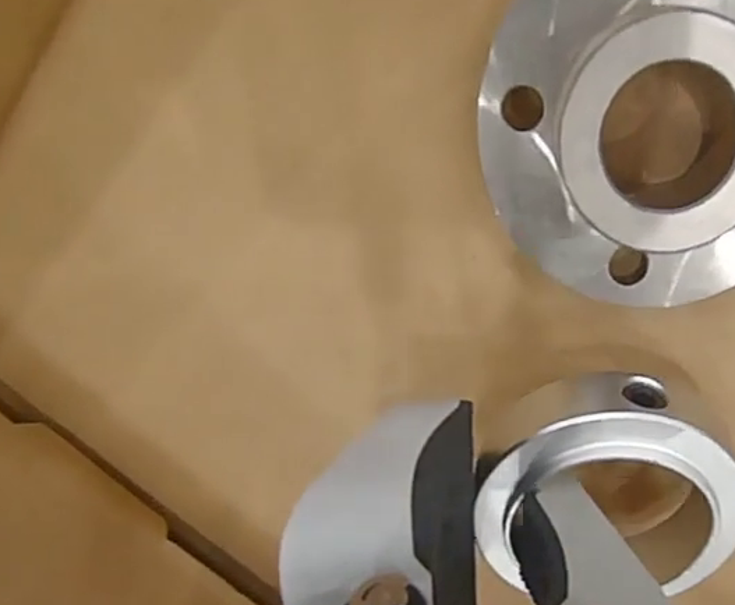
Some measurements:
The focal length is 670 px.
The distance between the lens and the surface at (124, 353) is 0.154 m.
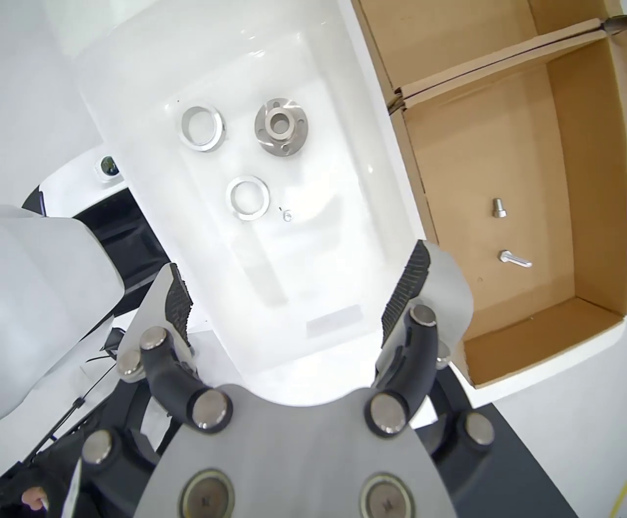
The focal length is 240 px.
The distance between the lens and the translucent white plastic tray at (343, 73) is 0.231 m.
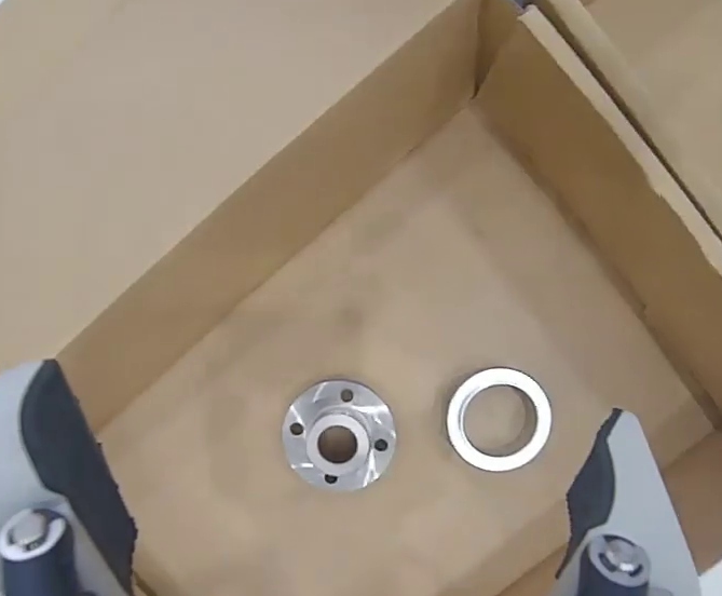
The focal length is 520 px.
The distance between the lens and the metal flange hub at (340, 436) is 0.251 m.
